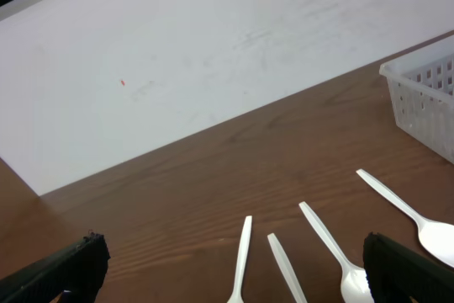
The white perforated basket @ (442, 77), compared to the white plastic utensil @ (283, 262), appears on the right side in the image.
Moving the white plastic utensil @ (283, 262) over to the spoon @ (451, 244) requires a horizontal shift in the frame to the right.
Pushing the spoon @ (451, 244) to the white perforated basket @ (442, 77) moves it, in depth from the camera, farther
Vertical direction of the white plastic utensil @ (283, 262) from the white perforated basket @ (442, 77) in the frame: down
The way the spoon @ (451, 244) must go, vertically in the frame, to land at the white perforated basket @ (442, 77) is up.
